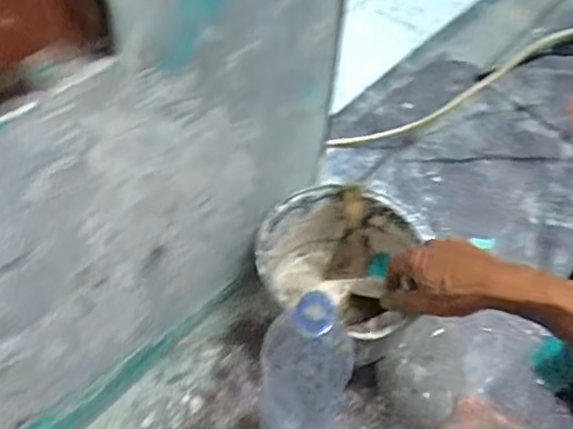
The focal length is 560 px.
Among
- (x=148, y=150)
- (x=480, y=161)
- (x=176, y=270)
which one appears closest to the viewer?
(x=148, y=150)

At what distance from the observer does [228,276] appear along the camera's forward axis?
0.785 m

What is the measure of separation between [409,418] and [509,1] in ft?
3.635

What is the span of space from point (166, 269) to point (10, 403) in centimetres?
21.0

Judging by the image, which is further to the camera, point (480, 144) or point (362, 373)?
point (480, 144)

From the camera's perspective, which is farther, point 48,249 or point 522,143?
point 522,143

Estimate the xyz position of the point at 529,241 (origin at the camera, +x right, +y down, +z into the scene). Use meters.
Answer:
(0.407, 0.046, 0.933)

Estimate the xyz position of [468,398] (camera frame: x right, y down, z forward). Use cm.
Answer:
(24.9, 25.2, 76.0)

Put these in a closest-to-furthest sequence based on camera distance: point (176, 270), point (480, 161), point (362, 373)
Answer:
point (176, 270)
point (362, 373)
point (480, 161)

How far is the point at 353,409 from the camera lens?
73.8cm

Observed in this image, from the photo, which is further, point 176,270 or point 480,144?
point 480,144

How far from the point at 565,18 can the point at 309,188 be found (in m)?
1.116

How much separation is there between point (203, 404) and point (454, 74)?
843 mm

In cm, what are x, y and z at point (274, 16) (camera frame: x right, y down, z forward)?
(-1.2, -19.6, 54.7)

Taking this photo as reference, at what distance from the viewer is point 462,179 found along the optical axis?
1016 mm

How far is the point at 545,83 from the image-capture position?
4.062ft

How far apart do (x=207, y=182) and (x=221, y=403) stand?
307 mm

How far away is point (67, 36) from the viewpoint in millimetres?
377

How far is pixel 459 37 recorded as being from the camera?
1.271 m

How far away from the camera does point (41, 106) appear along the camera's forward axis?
15.35 inches

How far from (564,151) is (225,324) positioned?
0.721m

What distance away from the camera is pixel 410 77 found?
47.20 inches

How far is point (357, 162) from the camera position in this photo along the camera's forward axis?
1.004 meters
